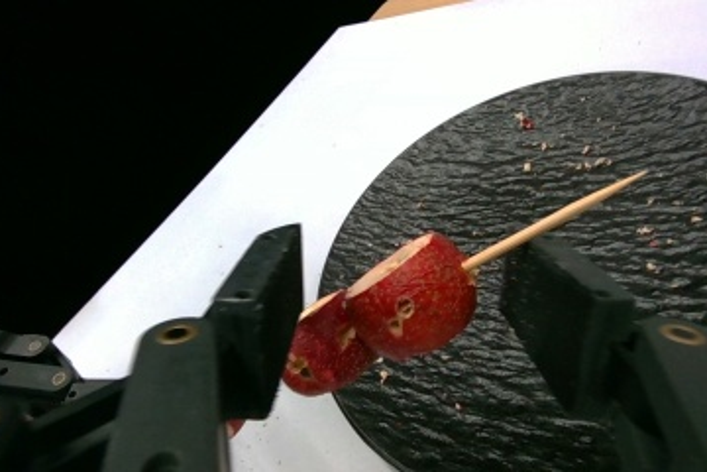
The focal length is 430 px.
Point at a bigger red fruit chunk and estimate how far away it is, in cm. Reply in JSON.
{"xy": [409, 301], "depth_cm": 8.5}
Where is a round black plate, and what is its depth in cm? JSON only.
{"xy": [684, 236], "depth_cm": 15.6}
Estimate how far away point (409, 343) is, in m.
0.09
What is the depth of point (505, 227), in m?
0.21
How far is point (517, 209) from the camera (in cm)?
21.0
